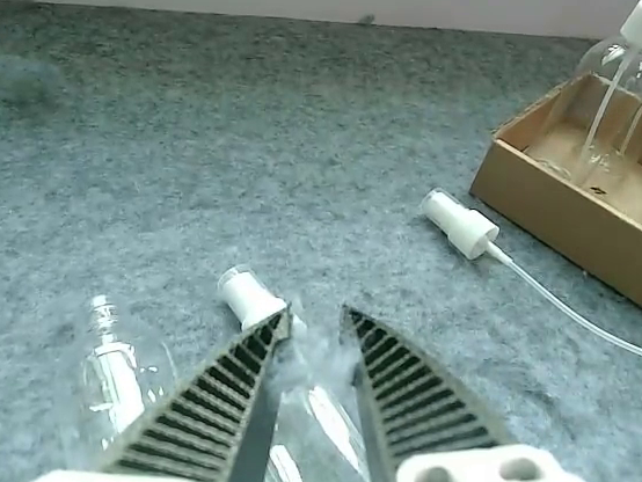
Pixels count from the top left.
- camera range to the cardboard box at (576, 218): 11.3 inches
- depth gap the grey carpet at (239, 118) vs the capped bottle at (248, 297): 4.4 inches
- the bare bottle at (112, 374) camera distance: 8.0 inches
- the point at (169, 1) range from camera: 16.1 inches
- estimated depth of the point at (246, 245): 10.3 inches
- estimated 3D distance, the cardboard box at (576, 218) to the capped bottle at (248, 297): 7.3 inches
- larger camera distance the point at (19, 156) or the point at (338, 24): The point at (338, 24)
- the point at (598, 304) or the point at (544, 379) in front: The point at (544, 379)
